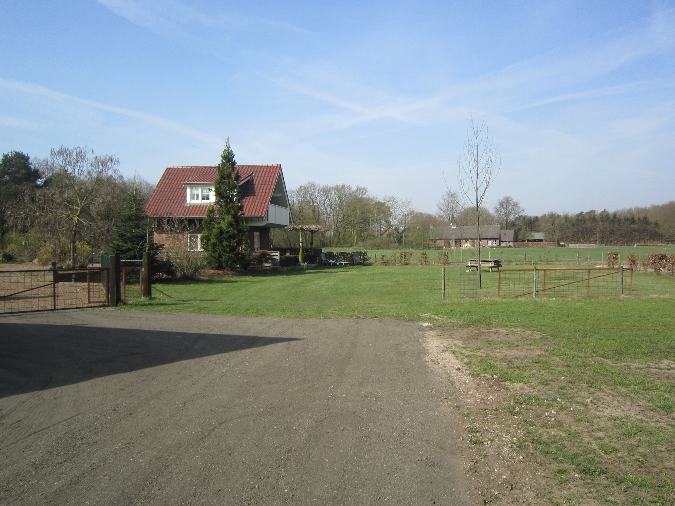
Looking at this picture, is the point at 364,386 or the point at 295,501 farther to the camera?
the point at 364,386

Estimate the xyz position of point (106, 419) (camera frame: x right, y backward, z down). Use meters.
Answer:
(-2.56, -5.14, 1.85)

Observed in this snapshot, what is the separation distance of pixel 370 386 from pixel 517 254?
52211mm

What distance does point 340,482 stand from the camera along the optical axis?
377cm

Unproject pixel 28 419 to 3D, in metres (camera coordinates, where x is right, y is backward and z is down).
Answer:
(-3.44, -5.18, 1.85)

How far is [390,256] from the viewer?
47.2 metres

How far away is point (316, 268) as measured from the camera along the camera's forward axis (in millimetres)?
35007

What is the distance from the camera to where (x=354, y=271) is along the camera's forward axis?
3329 cm

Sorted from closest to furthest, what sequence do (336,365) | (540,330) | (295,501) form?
(295,501), (336,365), (540,330)

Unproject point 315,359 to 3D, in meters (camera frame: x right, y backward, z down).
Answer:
(-0.37, -7.84, 1.82)

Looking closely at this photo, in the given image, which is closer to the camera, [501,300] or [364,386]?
[364,386]

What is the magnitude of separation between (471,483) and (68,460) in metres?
3.54

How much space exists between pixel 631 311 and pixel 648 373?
7.11 metres

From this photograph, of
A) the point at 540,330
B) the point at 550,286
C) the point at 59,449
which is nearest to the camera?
the point at 59,449

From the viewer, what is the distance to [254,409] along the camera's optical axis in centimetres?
544

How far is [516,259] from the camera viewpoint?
47.6 m

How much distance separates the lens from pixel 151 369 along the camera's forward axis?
723 centimetres

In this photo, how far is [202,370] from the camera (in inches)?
281

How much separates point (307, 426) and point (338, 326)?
623cm

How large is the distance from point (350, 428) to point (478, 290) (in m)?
15.5

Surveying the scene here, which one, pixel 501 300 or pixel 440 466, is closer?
pixel 440 466

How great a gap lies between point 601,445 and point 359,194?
226 feet

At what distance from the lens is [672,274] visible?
25864 millimetres
